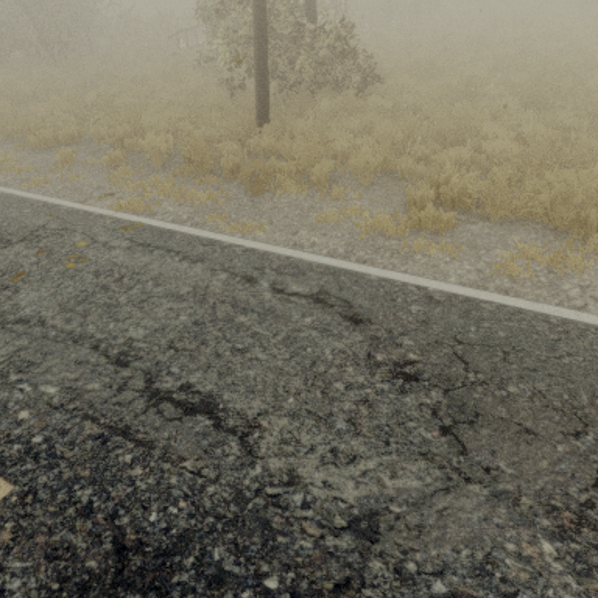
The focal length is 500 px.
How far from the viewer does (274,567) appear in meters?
2.82

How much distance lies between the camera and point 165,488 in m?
3.24

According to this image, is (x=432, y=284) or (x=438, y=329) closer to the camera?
(x=438, y=329)

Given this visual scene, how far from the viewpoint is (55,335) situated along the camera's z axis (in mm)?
4600

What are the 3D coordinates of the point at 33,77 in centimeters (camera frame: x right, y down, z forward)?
(-1036, -865, 1807)

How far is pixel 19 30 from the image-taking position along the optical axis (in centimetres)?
1997

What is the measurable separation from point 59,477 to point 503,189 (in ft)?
18.3

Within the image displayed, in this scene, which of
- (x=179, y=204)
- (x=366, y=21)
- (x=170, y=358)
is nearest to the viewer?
(x=170, y=358)

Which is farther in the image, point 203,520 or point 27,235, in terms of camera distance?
point 27,235

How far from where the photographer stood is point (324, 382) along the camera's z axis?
3955 millimetres

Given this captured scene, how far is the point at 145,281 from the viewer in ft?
17.6

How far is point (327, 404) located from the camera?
3763mm

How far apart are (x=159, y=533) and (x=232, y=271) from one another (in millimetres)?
2963

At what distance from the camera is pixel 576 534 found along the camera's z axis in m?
2.91

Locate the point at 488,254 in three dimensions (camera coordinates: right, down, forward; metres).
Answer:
(2.14, -0.53, 5.79)

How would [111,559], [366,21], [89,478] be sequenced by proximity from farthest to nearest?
[366,21], [89,478], [111,559]

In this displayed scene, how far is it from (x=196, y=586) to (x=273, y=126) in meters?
8.16

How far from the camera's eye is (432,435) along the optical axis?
3501 mm

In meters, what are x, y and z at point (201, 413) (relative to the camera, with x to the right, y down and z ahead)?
(-0.73, 0.83, 3.74)

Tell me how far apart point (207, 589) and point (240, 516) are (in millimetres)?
422

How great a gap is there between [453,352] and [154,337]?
258 centimetres

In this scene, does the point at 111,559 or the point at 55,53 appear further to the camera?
the point at 55,53

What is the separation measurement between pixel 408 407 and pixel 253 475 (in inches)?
47.7
